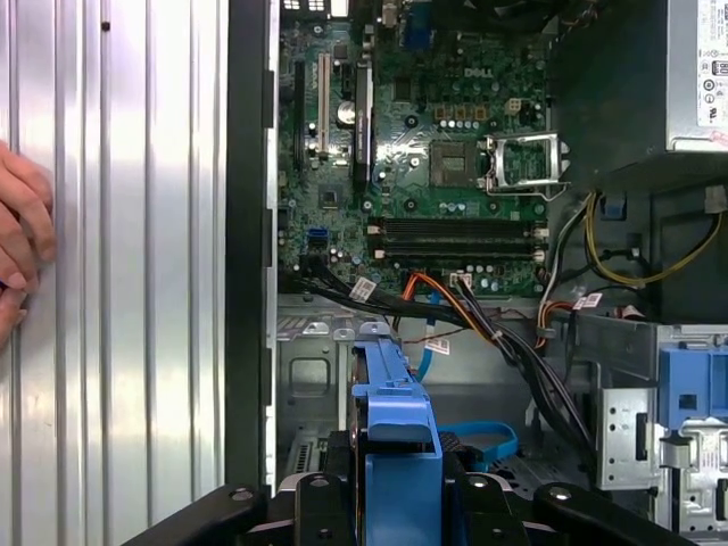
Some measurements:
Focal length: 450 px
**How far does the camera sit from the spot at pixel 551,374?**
13.2 inches

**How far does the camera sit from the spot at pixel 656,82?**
11.0 inches

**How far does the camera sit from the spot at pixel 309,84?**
15.6 inches

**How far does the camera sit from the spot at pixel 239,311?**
9.5 inches

